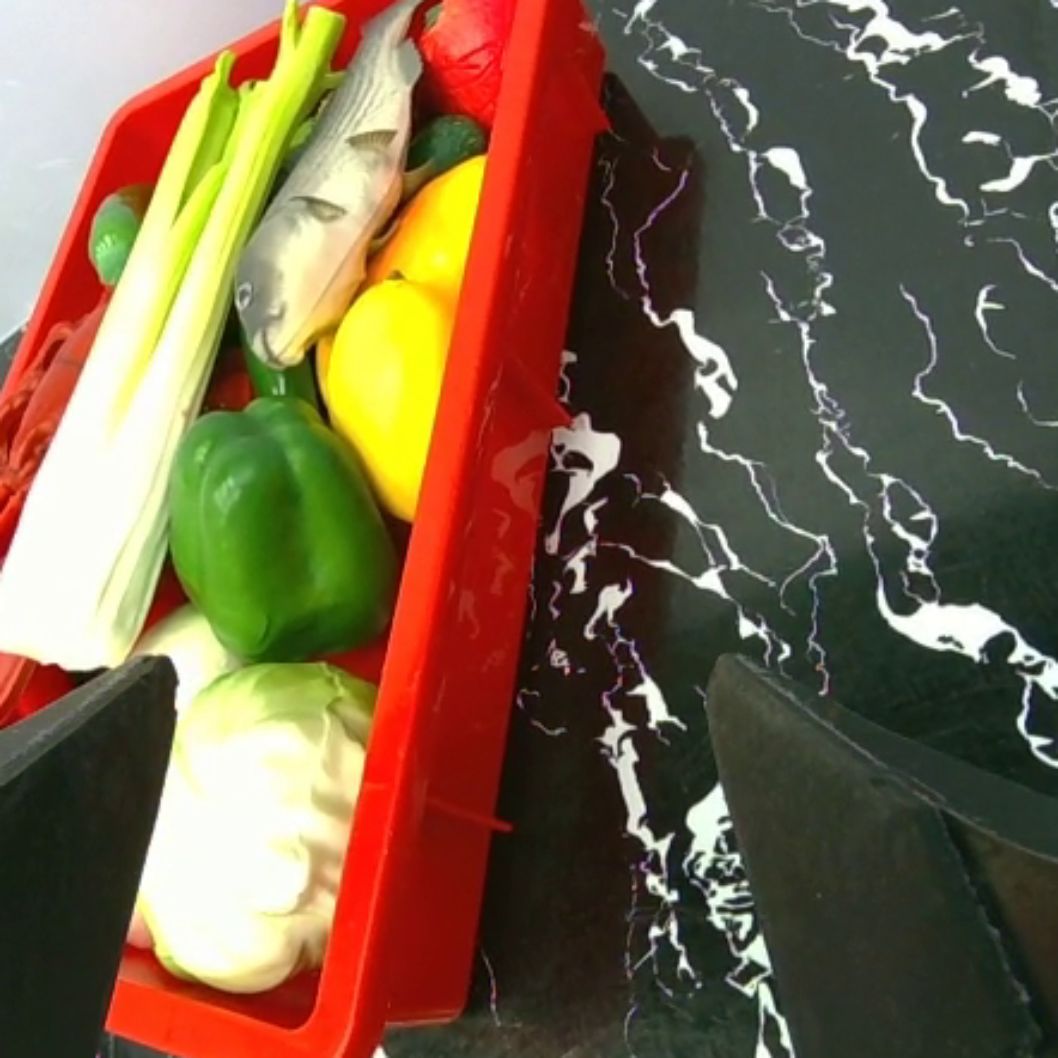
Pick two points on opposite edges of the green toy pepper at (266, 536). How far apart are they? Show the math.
Actual span ≈ 7.3 cm
Endpoints: (178, 572), (372, 495)
Span in pixels = √((372 - 178)² + (572 - 495)²) = 209 px
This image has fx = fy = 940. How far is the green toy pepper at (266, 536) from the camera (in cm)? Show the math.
Depth = focal length · actual span / span in pixels = 940 · 7.3 / 209 = 32.8 cm
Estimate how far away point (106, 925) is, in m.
0.120
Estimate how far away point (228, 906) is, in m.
0.247
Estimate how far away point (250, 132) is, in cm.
38.4
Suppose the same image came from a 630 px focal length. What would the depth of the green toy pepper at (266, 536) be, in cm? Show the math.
Depth = focal length · actual span / span in pixels = 630 · 7.3 / 209 = 22.0 cm
